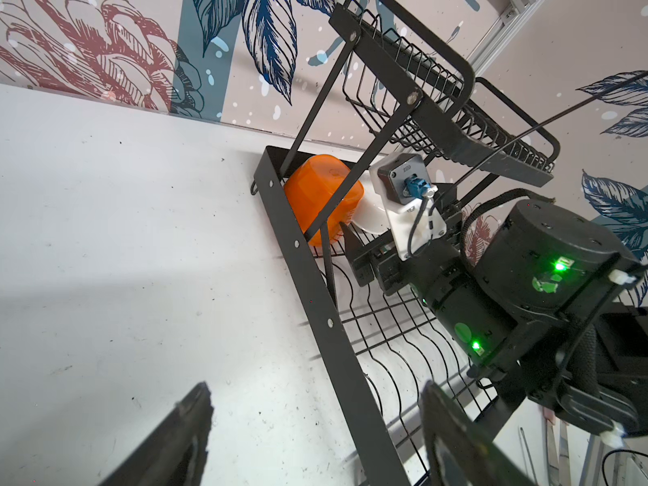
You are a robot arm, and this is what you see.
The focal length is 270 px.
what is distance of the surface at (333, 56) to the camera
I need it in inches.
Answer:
21.1in.
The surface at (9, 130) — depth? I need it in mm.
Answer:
279mm.
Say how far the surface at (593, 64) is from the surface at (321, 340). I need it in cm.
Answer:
72.1cm.
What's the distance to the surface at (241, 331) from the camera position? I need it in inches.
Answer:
11.4in.
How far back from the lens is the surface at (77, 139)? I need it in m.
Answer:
0.313m.
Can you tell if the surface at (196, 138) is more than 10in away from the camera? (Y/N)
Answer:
Y.
